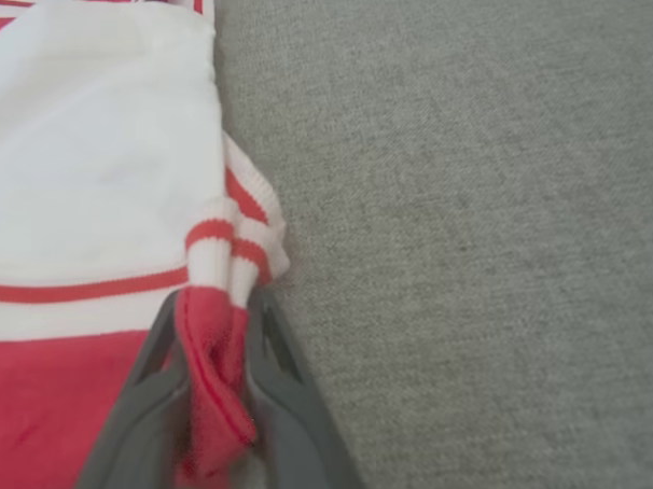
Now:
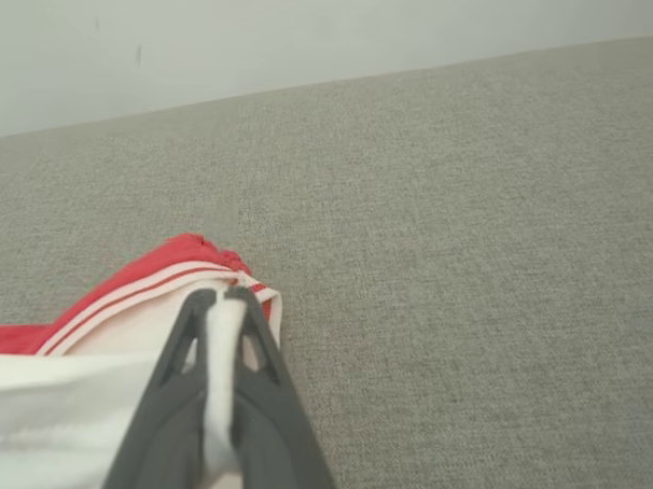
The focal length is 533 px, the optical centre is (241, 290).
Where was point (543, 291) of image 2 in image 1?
[582, 95]
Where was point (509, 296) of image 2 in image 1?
[534, 107]
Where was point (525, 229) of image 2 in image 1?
[550, 23]
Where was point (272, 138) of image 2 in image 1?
out of view
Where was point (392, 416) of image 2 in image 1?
[373, 281]
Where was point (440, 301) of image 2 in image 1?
[436, 123]
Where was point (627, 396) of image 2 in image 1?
out of view
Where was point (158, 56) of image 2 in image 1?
out of view
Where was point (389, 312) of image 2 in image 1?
[366, 146]
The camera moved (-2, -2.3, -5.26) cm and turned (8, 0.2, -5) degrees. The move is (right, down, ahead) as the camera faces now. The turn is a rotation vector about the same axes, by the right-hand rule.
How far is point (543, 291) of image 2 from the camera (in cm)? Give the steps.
Same point in image 1: (582, 95)
Lens distortion: small
Without the rotation = (582, 95) rotated by (-8, -0.2, 5) degrees = (579, 205)
Parallax in y = 205 − 291 = -86 px
Pixels from centre = 205 − 290 = -85 px
Depth = (focal length × move down − pixels from centre × move ahead) ÷ parallax = (533 × (-2.3) − (-85) × (-5.26)) ÷ (-86) = (-1225.9 − 447.1) ÷ (-86) = -1673 ÷ (-86) = 19.5 cm
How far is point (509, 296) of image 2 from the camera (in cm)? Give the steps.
Same point in image 1: (534, 107)
Lens distortion: small
Without the rotation = (534, 107) rotated by (-8, -0.2, 5) degrees = (533, 212)
Parallax in y = 212 − 296 = -84 px
Pixels from centre = 212 − 290 = -78 px
Depth = (focal length × move down − pixels from centre × move ahead) ÷ parallax = (533 × (-2.3) − (-78) × (-5.26)) ÷ (-84) = (-1225.9 − 410.28) ÷ (-84) = -1636.18 ÷ (-84) = 19.5 cm
